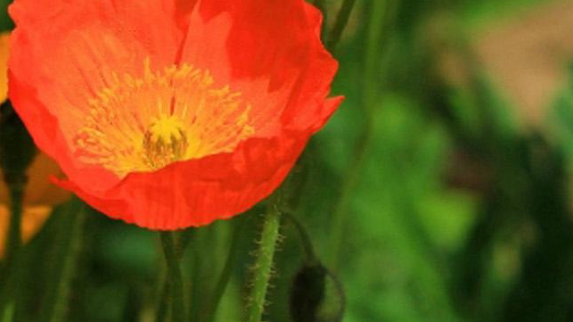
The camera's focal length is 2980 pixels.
Query: Okay, and how long is the yellow flower center @ 159,120?
A) 8.1 cm B) 3.9 cm
Result: B
Query: From where this photo was taken, how far away is the red poppy flower @ 168,79?
A) 133.1 cm B) 539.4 cm C) 267.9 cm D) 66.1 cm
Result: D
Query: In this picture, how far from the camera is the yellow flower center @ 159,120?
A) 65.5 cm B) 107.7 cm
Result: A
